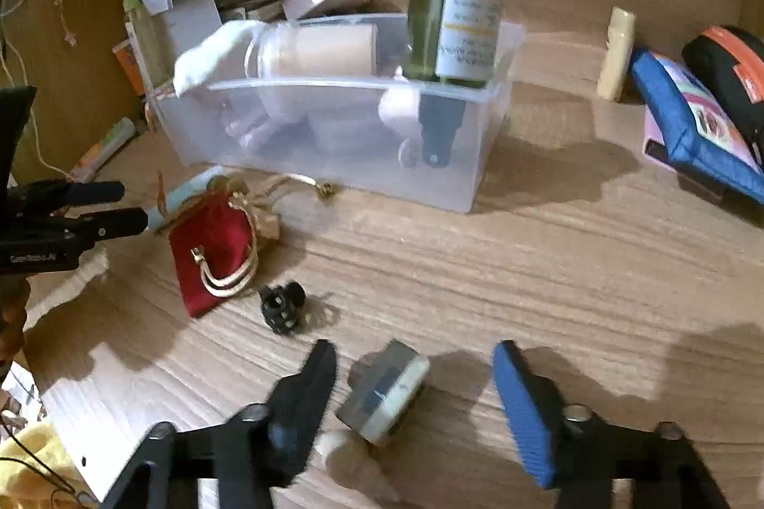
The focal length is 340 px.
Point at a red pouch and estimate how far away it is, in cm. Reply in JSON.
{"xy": [213, 252], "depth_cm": 16.5}
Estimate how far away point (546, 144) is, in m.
0.222
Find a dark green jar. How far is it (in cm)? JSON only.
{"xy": [454, 36], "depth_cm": 10.9}
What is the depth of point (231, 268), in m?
0.157
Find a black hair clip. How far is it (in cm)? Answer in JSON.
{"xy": [282, 306], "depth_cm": 13.4}
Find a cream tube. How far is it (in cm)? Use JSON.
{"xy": [616, 52], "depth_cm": 22.5}
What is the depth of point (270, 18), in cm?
27.4
